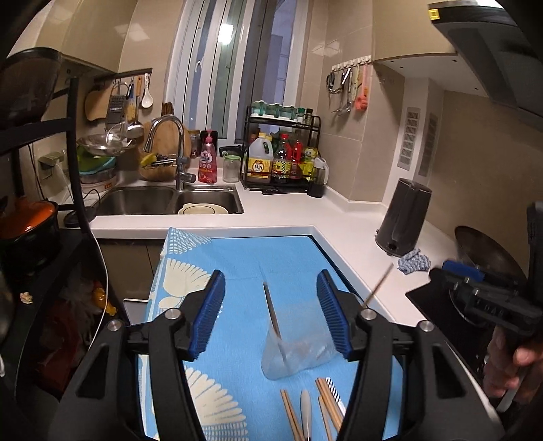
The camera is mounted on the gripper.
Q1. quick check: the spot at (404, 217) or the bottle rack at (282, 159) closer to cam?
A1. The spot at (404, 217).

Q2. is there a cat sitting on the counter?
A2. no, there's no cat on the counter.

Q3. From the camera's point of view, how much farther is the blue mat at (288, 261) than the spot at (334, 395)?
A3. Approximately 35.1 cm.

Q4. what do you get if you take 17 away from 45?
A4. 28

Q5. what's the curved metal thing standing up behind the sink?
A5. a faucet

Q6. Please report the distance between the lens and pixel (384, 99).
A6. Approximately 69.6 cm.

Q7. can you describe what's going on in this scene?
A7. this is a kitchen with pale counters, a sink below a tall window, and utensils hanging on the walls. a blue patterned mat in the middle holds a clear container and some long, thin utensils. dark gripper fingers reach in from the bottom, and part of another robot gripper and a person's hand show at the right.

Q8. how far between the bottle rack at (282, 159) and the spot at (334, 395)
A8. Approximately 99.2 cm.

